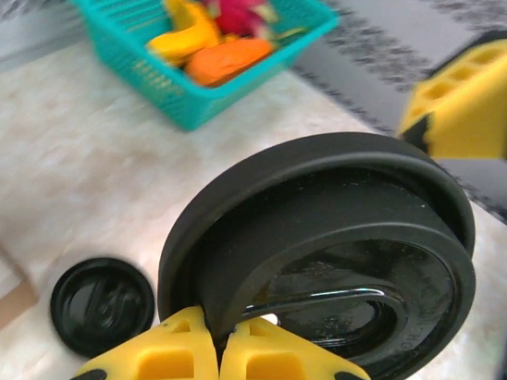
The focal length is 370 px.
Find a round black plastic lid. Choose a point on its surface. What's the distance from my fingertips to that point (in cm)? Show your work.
Where the fingertips would meet: pixel (220, 331), depth ≈ 9.4 cm
Round black plastic lid: pixel (101, 304), depth ≈ 32.9 cm
Forward = object depth - fingertip depth = 32.9 - 9.4 = 23.5 cm
Right of the fingertips ≈ -10.7 cm
Down from the fingertips ≈ 6.2 cm
Total distance = sqrt(forward^2 + right^2 + down^2) = sqrt(23.5^2 + (-10.7)^2 + 6.2^2) = 26.6 cm
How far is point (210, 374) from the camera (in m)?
0.063
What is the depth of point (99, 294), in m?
0.334
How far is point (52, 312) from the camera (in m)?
0.296
